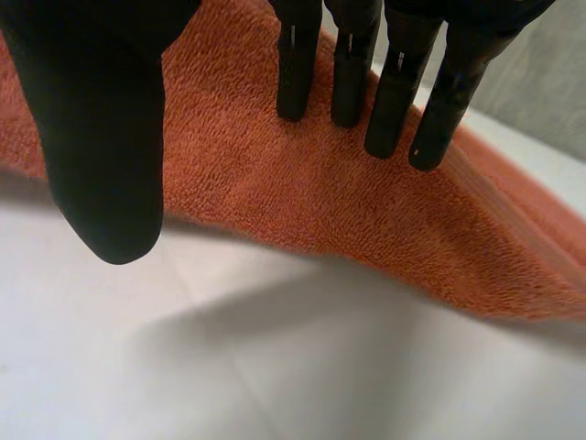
In this image, the depth of the point at (x=559, y=116) is roughly 0.487 metres.
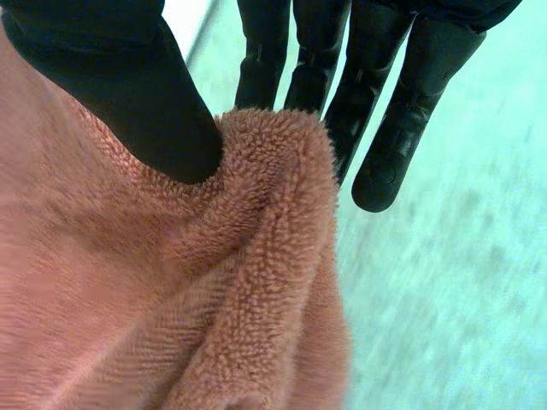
In this image, the depth of the point at (x=437, y=128) is roughly 0.541 metres.
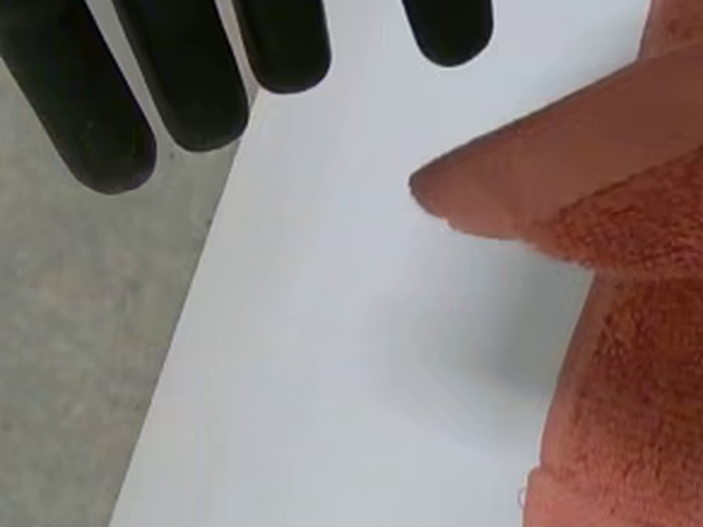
In this image, the depth of the point at (x=102, y=222) is roughly 0.515 metres.
